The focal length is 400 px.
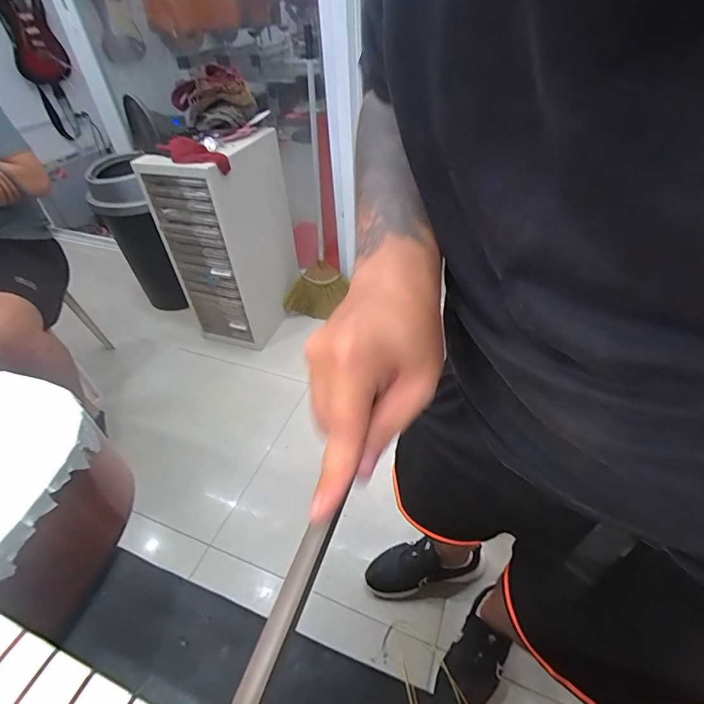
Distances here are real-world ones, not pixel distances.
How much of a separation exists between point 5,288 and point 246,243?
0.671 metres

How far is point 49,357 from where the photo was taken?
1066mm

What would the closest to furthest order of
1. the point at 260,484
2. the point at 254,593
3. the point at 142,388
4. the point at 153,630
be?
the point at 153,630 → the point at 254,593 → the point at 260,484 → the point at 142,388

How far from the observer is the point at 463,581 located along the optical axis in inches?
37.71

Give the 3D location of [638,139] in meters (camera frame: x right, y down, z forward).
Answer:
(0.096, -0.071, 0.134)

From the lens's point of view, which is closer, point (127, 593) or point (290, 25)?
point (127, 593)

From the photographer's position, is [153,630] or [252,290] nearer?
[153,630]

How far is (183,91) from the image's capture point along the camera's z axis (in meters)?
1.296

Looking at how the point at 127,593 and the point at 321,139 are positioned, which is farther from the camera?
the point at 321,139

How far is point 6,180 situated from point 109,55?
158.9cm

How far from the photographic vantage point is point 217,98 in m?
1.314

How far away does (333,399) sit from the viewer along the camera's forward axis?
0.212m

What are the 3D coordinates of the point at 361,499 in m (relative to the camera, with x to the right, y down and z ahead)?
(0.027, 0.407, 1.109)

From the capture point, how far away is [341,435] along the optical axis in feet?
0.669

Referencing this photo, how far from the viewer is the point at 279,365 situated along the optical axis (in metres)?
1.650

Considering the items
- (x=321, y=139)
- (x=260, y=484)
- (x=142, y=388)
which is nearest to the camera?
(x=260, y=484)

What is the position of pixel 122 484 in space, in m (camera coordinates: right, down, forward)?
(-0.184, 0.106, 0.322)

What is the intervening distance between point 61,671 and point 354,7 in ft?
4.718

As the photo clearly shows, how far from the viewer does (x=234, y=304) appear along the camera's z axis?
1.508 meters

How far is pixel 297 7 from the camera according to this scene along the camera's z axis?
1.579 meters

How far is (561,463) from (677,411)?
85mm

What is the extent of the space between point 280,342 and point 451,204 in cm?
148.9

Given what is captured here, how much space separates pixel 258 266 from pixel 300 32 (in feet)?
3.370
